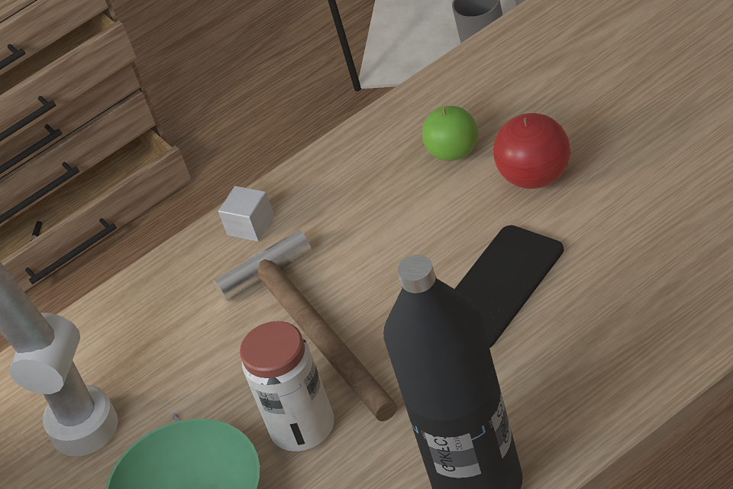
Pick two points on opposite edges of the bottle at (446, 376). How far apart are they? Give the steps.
True span ≈ 8.6 cm
Opposite edges: (400, 389), (493, 364)
Apparent span = √((493 − 400)² + (389 − 364)²) = 96 px
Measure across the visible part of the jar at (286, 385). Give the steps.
True span ≈ 6.6 cm
Opposite edges: (254, 398), (318, 374)
Apparent span = √((318 − 254)² + (398 − 374)²) = 68 px
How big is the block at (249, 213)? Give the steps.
True span ≈ 6.2 cm
Opposite edges: (220, 208), (272, 218)
Apparent span = √((272 − 220)² + (218 − 208)²) = 53 px
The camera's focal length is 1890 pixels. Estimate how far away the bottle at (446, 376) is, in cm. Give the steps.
Depth = focal length × true span / apparent span = 1890 × 8.6 / 96 = 169.3 cm
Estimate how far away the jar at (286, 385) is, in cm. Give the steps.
Depth = focal length × true span / apparent span = 1890 × 6.6 / 68 = 183.4 cm
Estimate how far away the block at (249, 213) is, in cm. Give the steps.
Depth = focal length × true span / apparent span = 1890 × 6.2 / 53 = 221.1 cm
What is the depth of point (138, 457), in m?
1.895
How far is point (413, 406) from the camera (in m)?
1.695
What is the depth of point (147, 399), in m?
1.993
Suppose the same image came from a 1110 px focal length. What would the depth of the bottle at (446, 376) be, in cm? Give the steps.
Depth = focal length × true span / apparent span = 1110 × 8.6 / 96 = 99.4 cm
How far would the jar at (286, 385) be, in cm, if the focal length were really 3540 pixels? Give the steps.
Depth = focal length × true span / apparent span = 3540 × 6.6 / 68 = 343.6 cm
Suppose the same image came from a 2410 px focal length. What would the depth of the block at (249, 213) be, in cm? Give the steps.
Depth = focal length × true span / apparent span = 2410 × 6.2 / 53 = 281.9 cm
